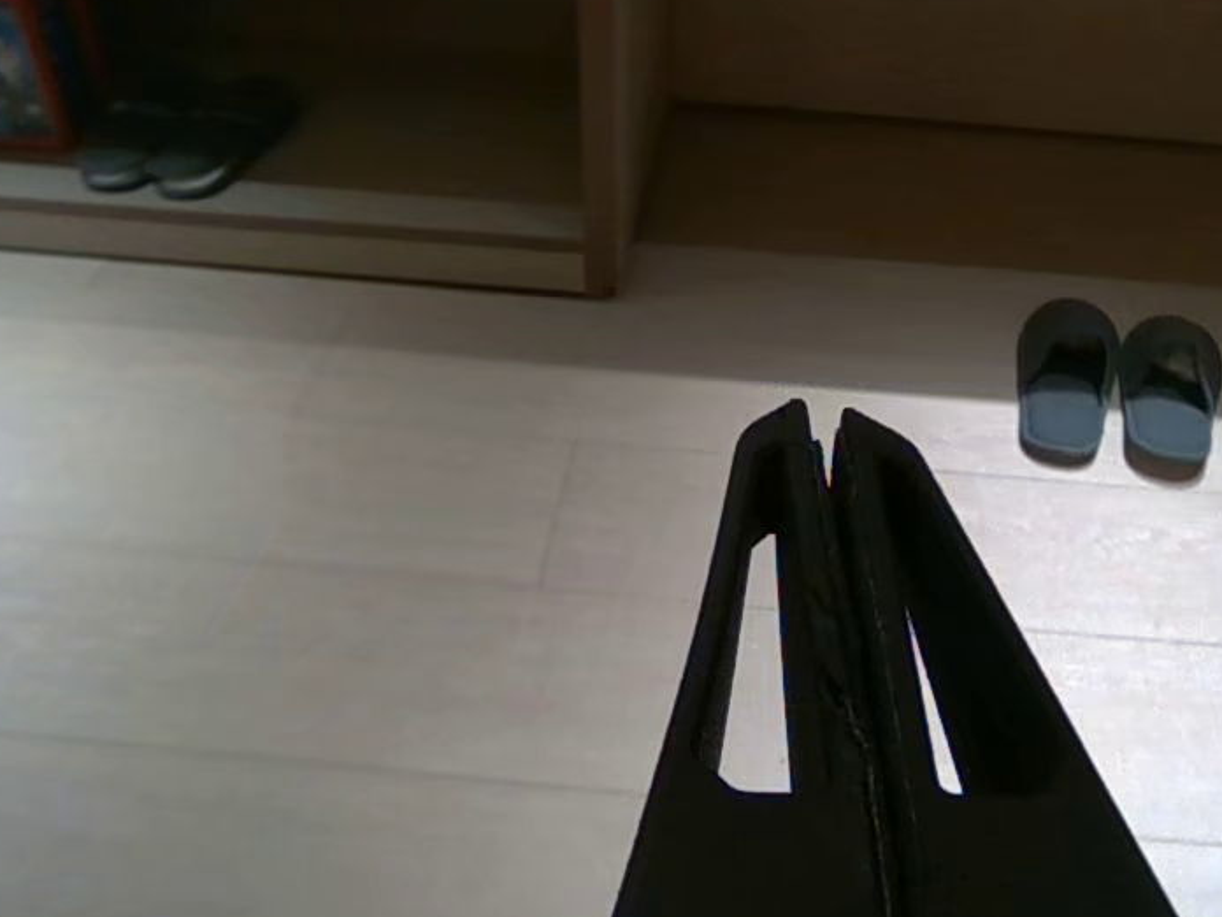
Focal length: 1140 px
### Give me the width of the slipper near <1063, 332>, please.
0.3 feet

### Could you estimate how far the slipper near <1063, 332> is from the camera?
4.0 feet

